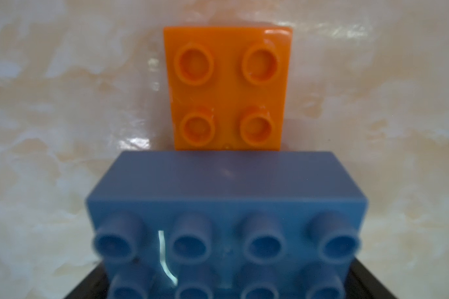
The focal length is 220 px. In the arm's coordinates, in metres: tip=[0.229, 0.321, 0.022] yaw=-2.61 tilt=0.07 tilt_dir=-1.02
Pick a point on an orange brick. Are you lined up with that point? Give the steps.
Orange brick: at (206, 90)
Spot straight below the gripper: (225, 228)
Gap right in the image ≈ -0.006 m
Gap up in the image ≈ 0.066 m
Image right, in the arm's axes = (cos(yaw), sin(yaw)) = (cos(-2.61), sin(-2.61)) = (-0.862, -0.507)
Image up, in the arm's axes = (-sin(yaw), cos(yaw)) = (0.507, -0.862)
Move = gap right * image right + gap up * image up = -0.006 * (-0.862, -0.507) + 0.066 * (0.507, -0.862) = (0.039, -0.054) m
Goal = tip + move = (0.229, 0.321) + (0.039, -0.054) = (0.268, 0.267) m
Length of the move = sqrt(0.039^2 + (-0.054)^2) = 0.067 m
Lined up (within 0.02 m)? 0.067 >= 0.02, so no
